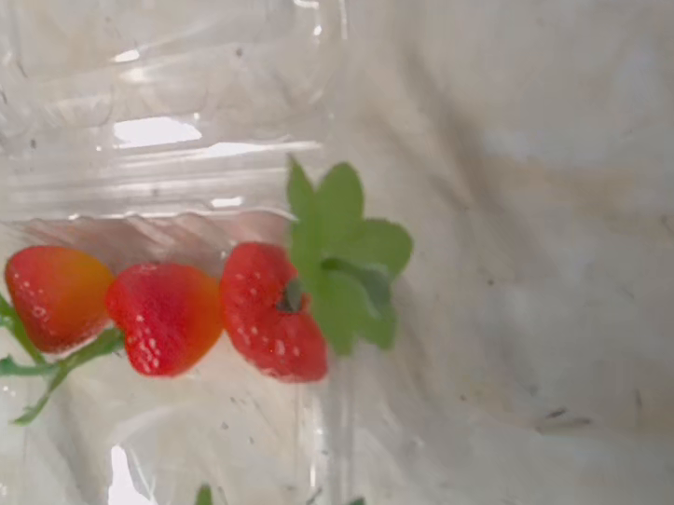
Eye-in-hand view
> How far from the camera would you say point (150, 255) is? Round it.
5 inches
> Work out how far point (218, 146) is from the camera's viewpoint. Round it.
5 inches
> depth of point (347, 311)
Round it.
5 inches
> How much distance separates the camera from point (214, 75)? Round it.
5 inches
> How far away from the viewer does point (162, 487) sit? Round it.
6 inches
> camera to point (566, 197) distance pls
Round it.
5 inches
